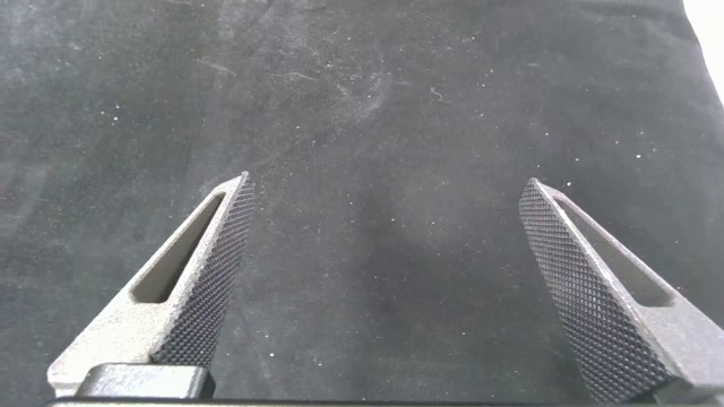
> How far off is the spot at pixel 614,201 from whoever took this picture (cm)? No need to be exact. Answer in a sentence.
Relative to the camera, the spot at pixel 614,201 sits at a depth of 22 cm.
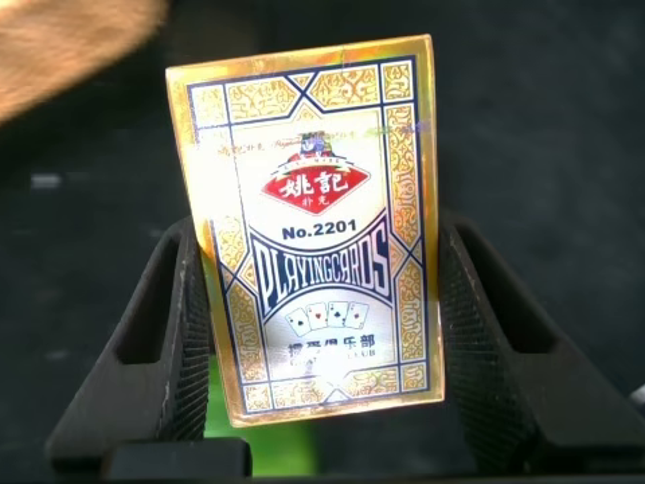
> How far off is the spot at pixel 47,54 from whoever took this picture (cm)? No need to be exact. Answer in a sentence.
Relative to the camera, the spot at pixel 47,54 sits at a depth of 15 cm.
